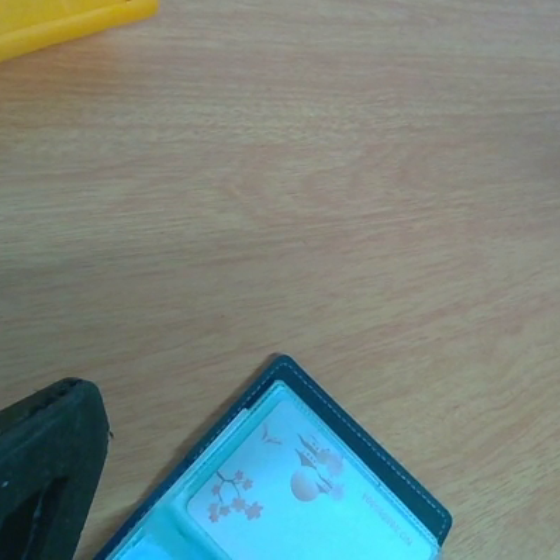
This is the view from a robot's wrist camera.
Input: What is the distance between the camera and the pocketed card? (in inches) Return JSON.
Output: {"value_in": 8.2}
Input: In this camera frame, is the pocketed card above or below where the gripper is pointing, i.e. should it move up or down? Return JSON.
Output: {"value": "down"}
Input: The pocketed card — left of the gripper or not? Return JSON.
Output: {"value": true}
